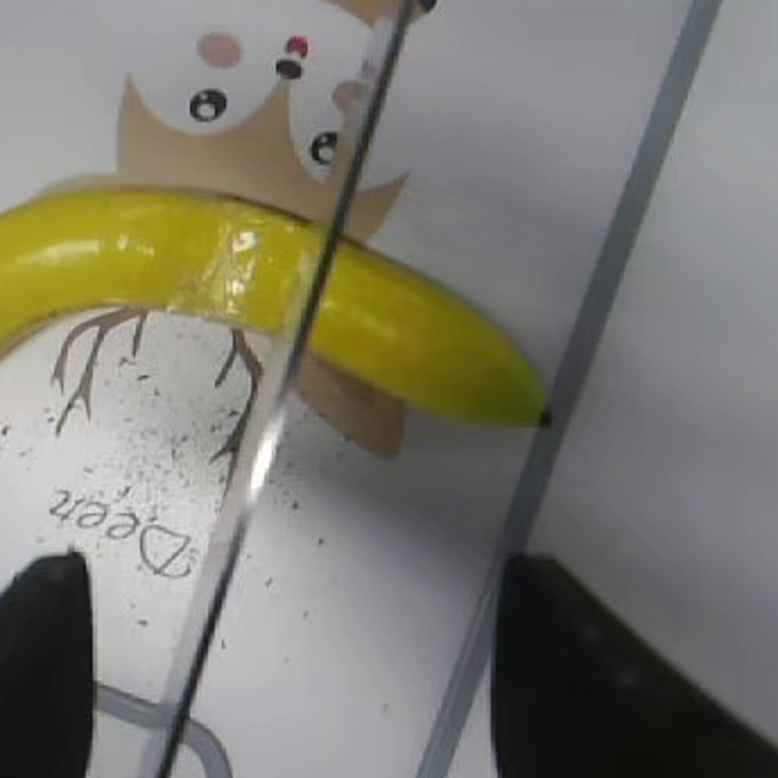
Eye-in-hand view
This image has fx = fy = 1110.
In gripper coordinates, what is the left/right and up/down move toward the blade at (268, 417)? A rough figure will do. Left 5 mm, down 62 mm
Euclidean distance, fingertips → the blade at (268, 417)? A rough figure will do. Approximately 207 mm
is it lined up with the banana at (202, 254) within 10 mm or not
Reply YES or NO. NO
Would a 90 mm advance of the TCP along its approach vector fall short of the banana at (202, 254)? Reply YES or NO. YES
